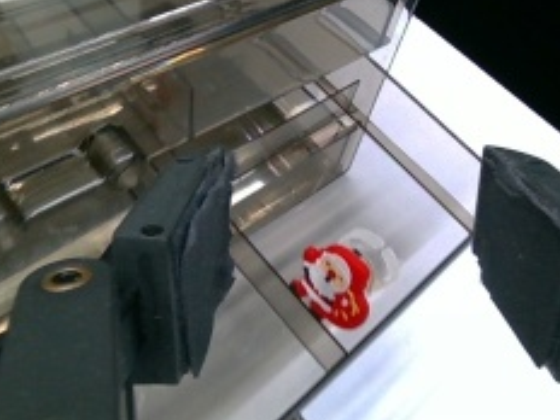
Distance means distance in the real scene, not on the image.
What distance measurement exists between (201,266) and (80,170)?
1.46 inches

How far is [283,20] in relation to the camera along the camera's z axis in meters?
0.120

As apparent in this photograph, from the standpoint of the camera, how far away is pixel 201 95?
0.395ft

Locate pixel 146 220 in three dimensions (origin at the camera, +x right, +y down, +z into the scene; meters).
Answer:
(-0.019, 0.001, 0.078)

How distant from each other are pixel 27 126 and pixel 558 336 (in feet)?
0.308

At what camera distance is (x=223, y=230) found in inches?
3.82

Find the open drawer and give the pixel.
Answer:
(339, 245)

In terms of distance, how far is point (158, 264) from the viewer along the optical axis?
7.3cm

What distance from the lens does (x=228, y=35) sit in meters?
0.112

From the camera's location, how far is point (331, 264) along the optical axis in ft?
0.453

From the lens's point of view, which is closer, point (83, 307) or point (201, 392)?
point (83, 307)

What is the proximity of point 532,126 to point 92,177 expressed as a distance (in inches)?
9.52

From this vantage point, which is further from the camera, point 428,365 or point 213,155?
point 428,365

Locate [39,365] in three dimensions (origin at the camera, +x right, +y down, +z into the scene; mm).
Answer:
(-25, 16, 58)

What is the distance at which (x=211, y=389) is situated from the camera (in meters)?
0.171

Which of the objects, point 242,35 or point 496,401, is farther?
point 496,401

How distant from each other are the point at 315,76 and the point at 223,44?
44 millimetres

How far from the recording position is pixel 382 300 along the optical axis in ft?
0.651
